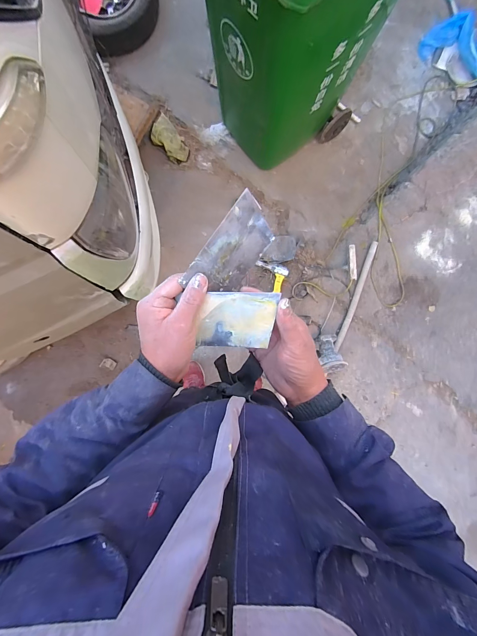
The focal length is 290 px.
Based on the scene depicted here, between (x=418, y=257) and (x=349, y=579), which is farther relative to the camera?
(x=418, y=257)

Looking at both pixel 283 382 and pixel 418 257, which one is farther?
pixel 418 257

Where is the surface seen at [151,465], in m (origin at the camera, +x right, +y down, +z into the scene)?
(-0.080, 0.135, 0.266)

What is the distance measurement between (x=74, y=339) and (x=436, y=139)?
7.427 feet

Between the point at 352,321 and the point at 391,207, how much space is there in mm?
625

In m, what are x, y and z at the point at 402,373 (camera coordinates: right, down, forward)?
(0.842, 0.286, 1.490)

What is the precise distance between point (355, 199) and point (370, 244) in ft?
0.911

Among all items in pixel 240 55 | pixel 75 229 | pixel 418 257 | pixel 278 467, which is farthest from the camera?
pixel 418 257

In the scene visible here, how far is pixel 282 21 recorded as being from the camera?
768mm

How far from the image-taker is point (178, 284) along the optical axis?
35.1 centimetres

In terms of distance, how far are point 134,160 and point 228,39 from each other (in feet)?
1.748

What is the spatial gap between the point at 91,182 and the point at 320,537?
686 mm

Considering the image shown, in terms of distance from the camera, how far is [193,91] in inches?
63.64

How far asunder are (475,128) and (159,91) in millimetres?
1648

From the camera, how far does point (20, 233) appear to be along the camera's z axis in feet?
1.573

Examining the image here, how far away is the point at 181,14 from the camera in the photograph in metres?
1.627

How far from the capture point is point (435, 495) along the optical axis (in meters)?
1.464

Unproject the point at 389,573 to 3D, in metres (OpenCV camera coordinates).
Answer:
(0.110, 0.186, 0.211)

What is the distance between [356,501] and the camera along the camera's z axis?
1.163ft

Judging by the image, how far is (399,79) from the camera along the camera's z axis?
5.412ft

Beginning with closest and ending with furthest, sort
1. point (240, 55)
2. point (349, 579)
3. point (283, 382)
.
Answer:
point (349, 579), point (283, 382), point (240, 55)

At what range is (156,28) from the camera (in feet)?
5.331

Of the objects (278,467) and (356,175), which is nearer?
(278,467)
